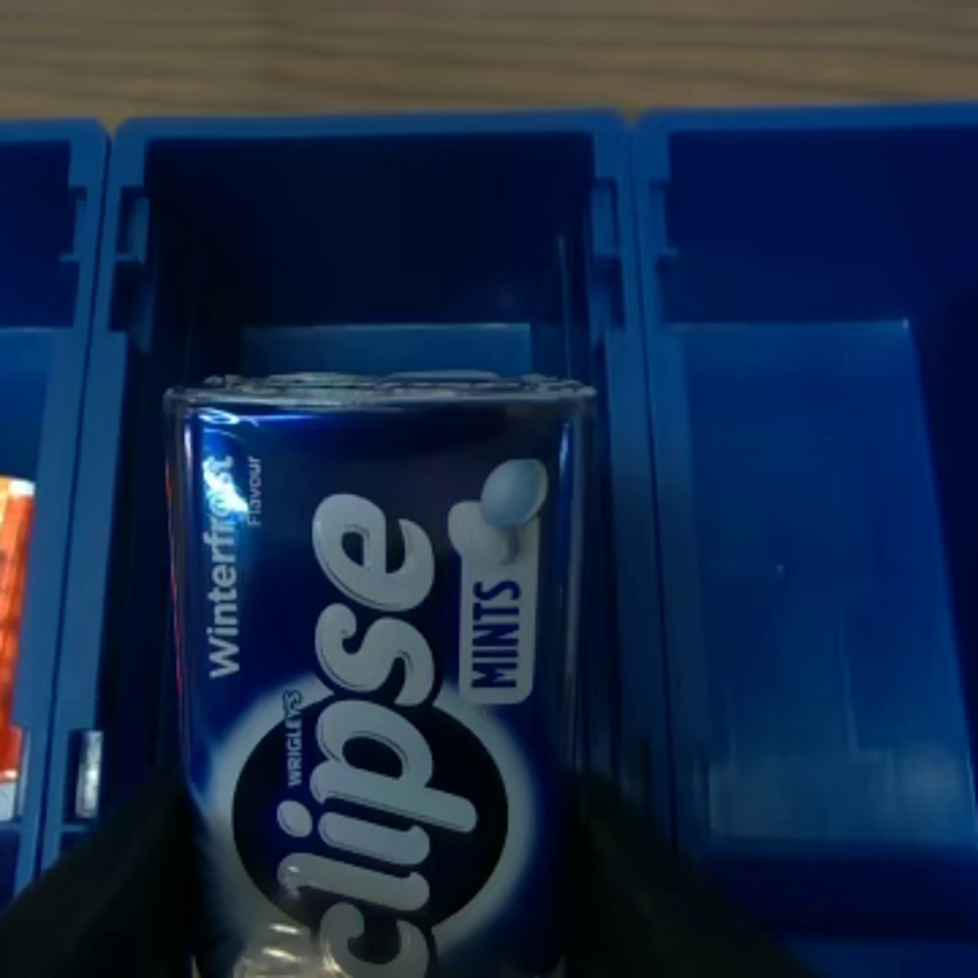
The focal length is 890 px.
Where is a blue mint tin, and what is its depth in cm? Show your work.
Pixel: (378, 599)
Endpoints: (180, 675), (571, 675)
Size in pixels = 571 - 180 = 391 px
Actual size ≈ 3.3 cm
Depth = focal length · actual size / size in pixels = 890 · 3.3 / 391 = 7.5 cm
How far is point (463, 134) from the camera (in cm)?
16.7
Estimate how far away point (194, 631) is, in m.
0.074
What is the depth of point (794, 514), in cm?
22.7
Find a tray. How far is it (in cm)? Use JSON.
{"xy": [107, 248], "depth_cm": 16.5}
